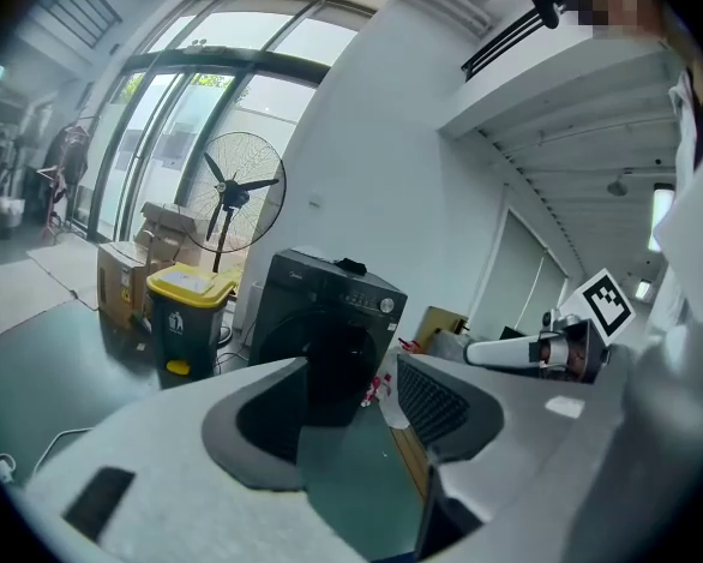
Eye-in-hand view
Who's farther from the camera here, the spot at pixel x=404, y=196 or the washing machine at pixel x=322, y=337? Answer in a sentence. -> Out of the spot at pixel x=404, y=196 and the washing machine at pixel x=322, y=337, the one further from the camera is the spot at pixel x=404, y=196.
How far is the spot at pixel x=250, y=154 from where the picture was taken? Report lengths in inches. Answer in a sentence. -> The distance from the camera to the spot at pixel x=250, y=154 is 37.9 in.
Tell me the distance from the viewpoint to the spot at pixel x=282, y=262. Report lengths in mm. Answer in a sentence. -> Seen from the camera, the spot at pixel x=282, y=262 lies at a depth of 634 mm.
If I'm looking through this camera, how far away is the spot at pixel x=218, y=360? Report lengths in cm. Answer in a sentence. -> The spot at pixel x=218, y=360 is at a depth of 101.2 cm.
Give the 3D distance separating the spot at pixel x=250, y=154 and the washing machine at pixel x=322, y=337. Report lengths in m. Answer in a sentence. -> Going straight from the spot at pixel x=250, y=154 to the washing machine at pixel x=322, y=337 covers 1.247 m.
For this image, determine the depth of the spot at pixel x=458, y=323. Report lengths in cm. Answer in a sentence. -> The distance from the camera to the spot at pixel x=458, y=323 is 184.4 cm.
